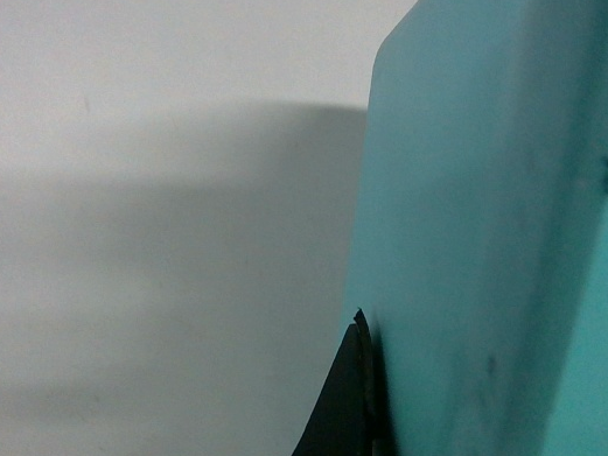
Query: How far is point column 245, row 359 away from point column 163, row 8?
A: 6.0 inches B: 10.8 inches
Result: A: 6.0 inches
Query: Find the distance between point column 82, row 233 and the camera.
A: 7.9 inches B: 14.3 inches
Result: A: 7.9 inches
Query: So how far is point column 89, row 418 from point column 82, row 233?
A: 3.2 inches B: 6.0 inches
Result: A: 3.2 inches
